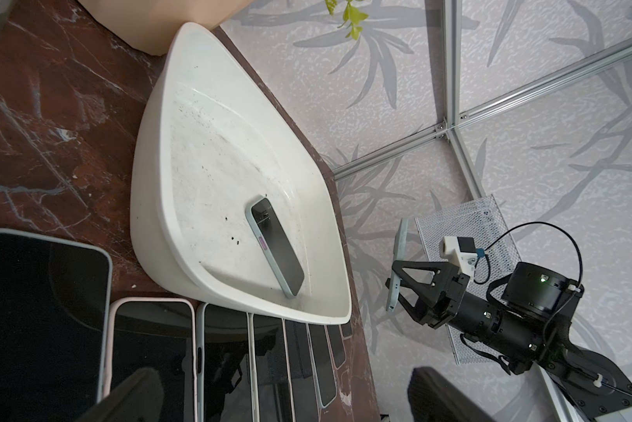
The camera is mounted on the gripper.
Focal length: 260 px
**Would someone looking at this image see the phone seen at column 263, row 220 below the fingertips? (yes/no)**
No.

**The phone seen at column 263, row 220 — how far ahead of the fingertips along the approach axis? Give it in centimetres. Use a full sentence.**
Along the gripper's pointing direction, the phone seen at column 263, row 220 lies ahead of the fingertips by 29.9 cm.

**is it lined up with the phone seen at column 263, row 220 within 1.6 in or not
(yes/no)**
no

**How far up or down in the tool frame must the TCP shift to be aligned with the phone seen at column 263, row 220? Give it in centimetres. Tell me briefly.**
Move the gripper 7.5 cm down.

